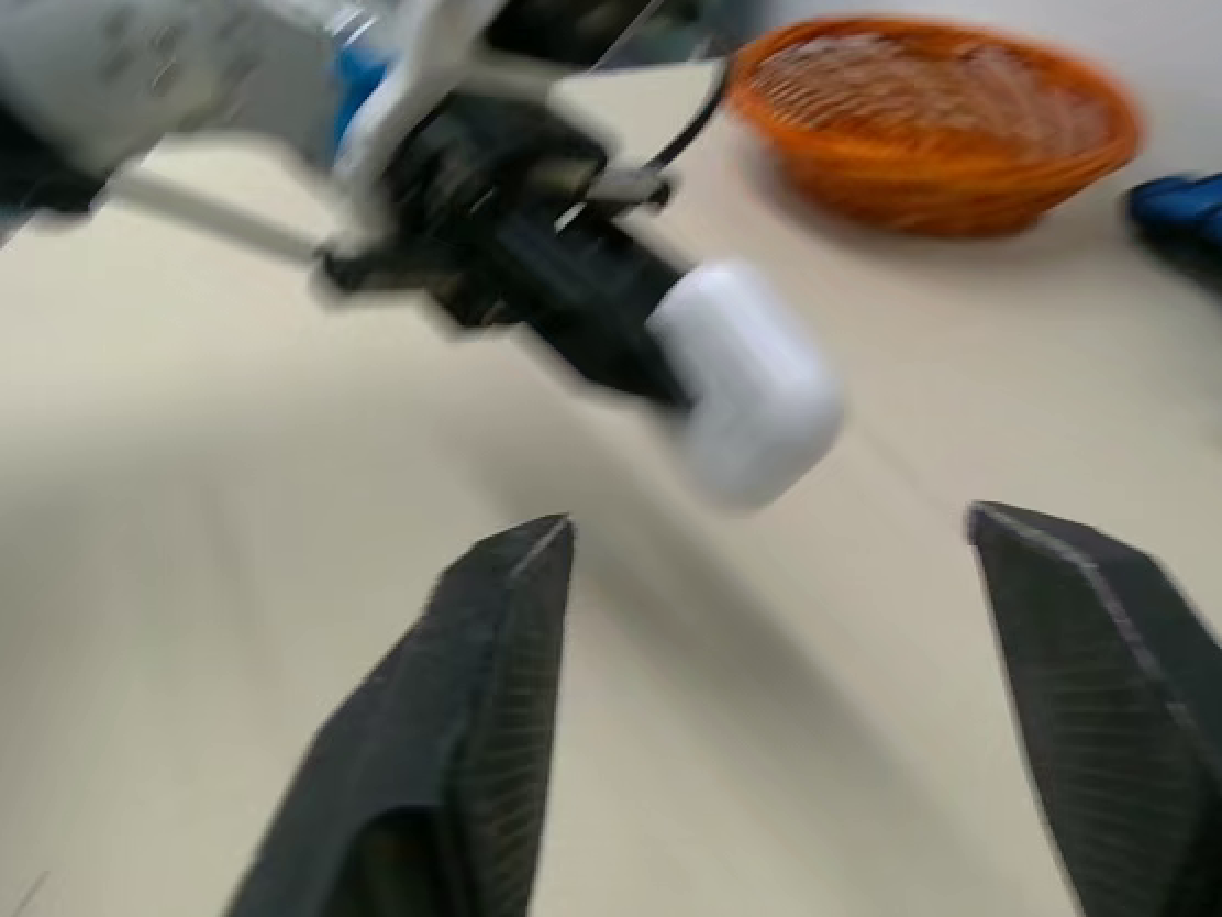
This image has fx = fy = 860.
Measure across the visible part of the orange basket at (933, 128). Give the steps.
Physical size ~ 25.1 cm
Edge pixels: (733, 105), (1135, 152)
Size in pixels = sqrt((1135 - 733)**2 + (152 - 105)**2) = 405 px
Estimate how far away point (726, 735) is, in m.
0.27
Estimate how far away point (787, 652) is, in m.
0.30
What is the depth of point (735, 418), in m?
0.20
